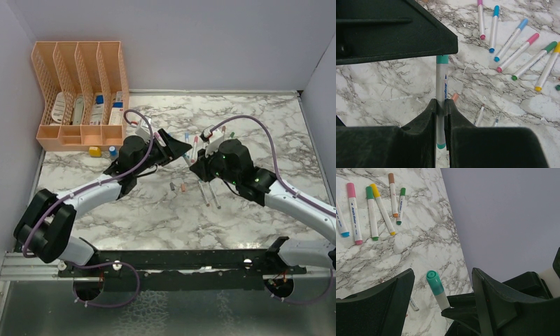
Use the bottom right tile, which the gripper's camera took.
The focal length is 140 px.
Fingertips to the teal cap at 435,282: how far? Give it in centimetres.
1.8 centimetres

